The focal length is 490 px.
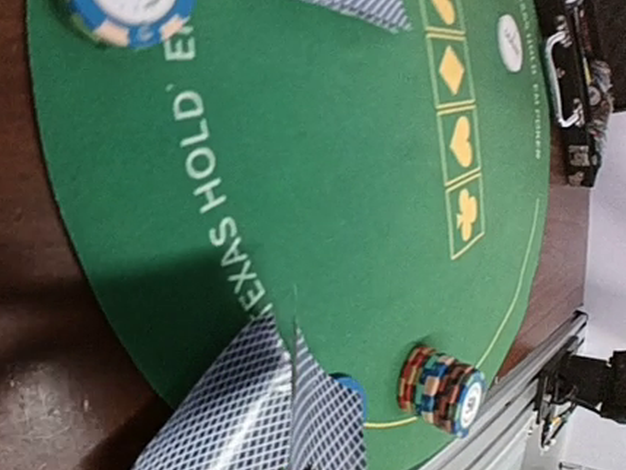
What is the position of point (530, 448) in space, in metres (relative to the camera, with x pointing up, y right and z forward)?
(-0.256, 0.267, 0.519)

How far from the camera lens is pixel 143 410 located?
0.141 m

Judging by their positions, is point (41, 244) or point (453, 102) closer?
point (41, 244)

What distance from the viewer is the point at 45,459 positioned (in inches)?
4.55

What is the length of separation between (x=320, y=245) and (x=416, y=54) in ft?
0.406

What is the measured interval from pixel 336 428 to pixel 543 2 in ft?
1.553

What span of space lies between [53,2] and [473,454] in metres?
0.412

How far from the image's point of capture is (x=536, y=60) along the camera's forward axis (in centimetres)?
42.3

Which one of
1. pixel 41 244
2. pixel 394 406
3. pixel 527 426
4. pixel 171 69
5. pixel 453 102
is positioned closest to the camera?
pixel 41 244

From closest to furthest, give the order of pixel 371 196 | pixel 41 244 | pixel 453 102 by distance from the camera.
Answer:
pixel 41 244 < pixel 371 196 < pixel 453 102

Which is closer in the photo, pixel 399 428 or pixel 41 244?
pixel 41 244

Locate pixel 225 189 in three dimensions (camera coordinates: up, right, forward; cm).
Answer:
(1.5, -2.8, 15.8)

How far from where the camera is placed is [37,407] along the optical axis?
4.49 inches

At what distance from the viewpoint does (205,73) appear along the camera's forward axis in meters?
0.148

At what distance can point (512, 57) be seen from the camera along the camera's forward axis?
0.359 meters

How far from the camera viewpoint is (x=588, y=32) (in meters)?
0.564

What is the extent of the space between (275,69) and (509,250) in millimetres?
278

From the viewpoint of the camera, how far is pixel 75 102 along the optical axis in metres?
0.117

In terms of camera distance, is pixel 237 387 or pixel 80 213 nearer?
pixel 80 213

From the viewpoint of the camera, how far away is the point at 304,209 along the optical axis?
187 millimetres

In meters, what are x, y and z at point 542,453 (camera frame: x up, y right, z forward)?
(-0.293, 0.316, 0.576)

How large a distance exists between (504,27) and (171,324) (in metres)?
0.338

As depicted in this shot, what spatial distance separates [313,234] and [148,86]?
87 mm
